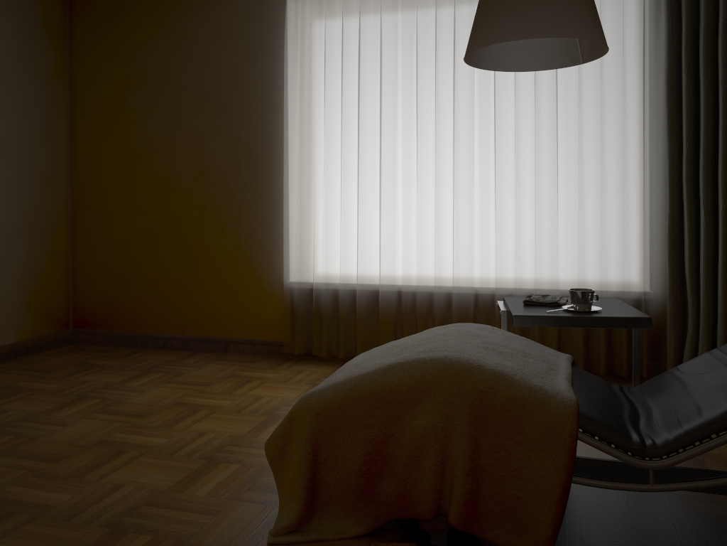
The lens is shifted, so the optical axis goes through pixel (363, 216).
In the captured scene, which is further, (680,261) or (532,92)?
(532,92)

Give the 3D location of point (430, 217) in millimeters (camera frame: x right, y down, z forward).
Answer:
(385, 8, 3600)

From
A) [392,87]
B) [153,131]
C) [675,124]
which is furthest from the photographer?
[153,131]

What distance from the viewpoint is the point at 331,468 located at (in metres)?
1.81

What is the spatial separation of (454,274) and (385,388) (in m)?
1.83

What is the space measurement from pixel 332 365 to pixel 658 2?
8.72ft

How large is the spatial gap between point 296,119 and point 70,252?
1967 mm

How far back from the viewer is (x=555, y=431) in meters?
1.61

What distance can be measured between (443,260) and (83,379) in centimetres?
210

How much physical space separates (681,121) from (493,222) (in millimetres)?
1064

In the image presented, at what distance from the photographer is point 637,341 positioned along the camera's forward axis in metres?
2.56

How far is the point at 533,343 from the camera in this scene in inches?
84.6

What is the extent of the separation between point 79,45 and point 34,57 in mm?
351

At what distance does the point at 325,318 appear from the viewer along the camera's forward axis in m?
3.75

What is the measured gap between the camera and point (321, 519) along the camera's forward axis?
1798 millimetres

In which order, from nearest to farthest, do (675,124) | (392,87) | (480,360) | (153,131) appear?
1. (480,360)
2. (675,124)
3. (392,87)
4. (153,131)

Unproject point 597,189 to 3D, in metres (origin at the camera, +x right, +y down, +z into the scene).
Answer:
(1.24, -0.14, 3.33)

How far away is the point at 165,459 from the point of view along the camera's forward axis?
7.63 feet

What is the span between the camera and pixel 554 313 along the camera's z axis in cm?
238

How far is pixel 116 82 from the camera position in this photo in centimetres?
431

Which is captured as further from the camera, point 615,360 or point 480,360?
point 615,360

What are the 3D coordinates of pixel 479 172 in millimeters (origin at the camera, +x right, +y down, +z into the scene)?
(650, -247, 3514)

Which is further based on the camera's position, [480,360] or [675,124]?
[675,124]
